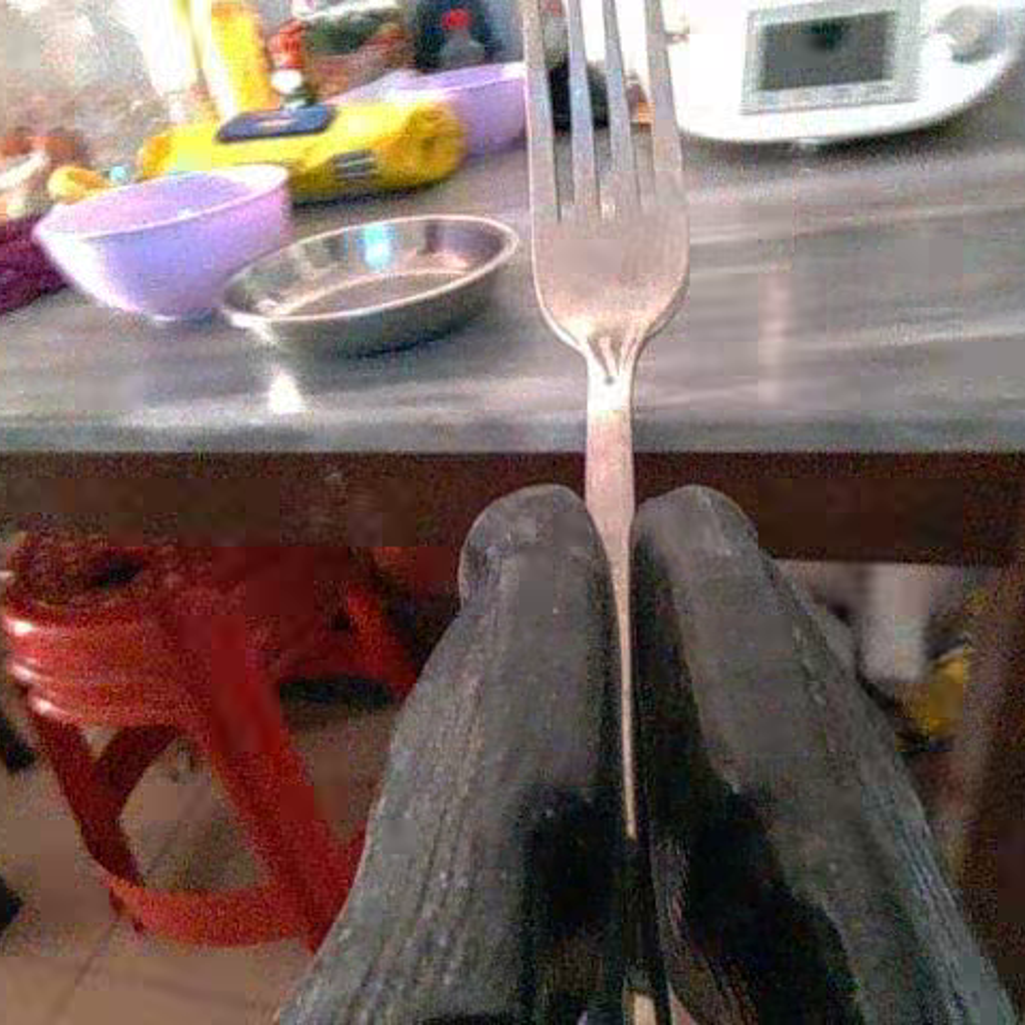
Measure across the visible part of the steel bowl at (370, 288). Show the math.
Physical span ≈ 13.6 cm
Opposite edges: (228, 317), (504, 261)
Span in pixels = √((504 − 228)² + (317 − 261)²) = 282 px
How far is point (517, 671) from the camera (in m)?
0.065
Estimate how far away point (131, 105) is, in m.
0.978
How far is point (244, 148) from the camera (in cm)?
70.6
